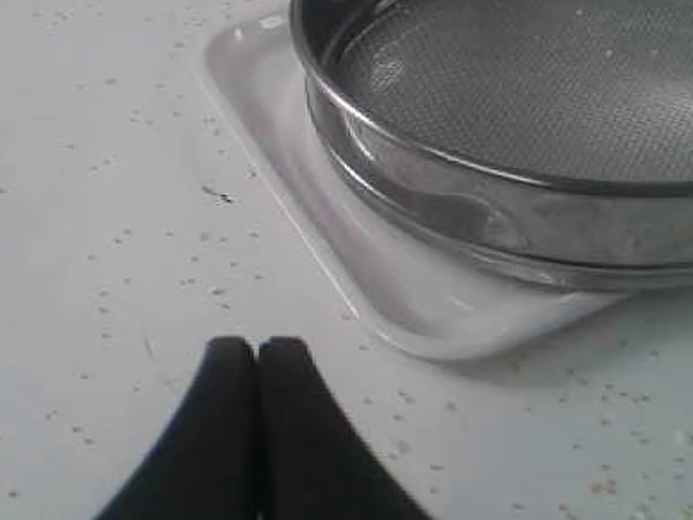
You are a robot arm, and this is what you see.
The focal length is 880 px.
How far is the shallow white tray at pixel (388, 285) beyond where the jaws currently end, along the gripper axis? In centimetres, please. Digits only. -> 15.9
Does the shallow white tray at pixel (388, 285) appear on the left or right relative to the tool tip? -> right
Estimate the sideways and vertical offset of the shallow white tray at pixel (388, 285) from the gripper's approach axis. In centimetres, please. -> right 4.7, then down 6.7
